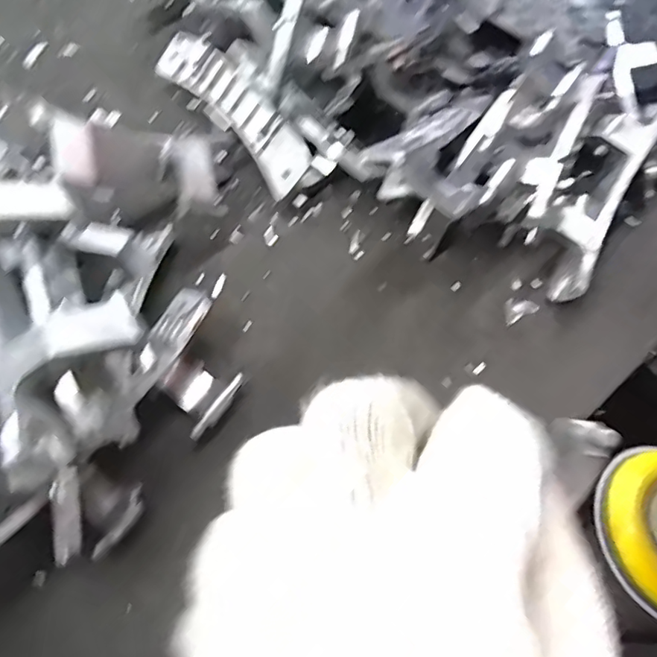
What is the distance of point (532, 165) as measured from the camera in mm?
327

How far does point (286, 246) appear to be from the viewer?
0.35m

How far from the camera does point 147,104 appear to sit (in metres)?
0.40

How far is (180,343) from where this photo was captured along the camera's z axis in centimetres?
28.7

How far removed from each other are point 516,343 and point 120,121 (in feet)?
1.04

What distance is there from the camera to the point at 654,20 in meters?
0.46

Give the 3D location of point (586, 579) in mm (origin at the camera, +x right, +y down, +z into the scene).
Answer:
(62, 60, 129)

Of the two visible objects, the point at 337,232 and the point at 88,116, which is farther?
the point at 88,116

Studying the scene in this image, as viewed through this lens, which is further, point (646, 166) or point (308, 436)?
point (646, 166)

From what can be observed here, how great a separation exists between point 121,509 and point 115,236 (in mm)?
146

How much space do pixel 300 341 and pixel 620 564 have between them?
0.628 ft

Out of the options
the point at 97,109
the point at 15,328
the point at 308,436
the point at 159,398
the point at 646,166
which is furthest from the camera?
the point at 97,109

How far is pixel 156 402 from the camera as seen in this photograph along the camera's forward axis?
11.57 inches

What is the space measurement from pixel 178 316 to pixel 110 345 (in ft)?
0.28

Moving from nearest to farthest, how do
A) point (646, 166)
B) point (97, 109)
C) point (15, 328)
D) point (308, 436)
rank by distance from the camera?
point (308, 436)
point (15, 328)
point (646, 166)
point (97, 109)

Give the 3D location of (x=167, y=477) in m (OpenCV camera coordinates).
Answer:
(-0.085, 0.079, 0.284)

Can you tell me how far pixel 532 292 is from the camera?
1.118 ft

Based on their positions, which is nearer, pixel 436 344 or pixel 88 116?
pixel 436 344

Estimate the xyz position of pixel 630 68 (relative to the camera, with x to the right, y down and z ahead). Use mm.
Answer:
(220, -189, 390)

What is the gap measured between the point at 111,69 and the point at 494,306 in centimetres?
34.1

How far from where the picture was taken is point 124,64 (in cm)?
41.9

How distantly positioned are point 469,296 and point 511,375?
0.06 meters

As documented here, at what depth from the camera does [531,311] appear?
333 millimetres
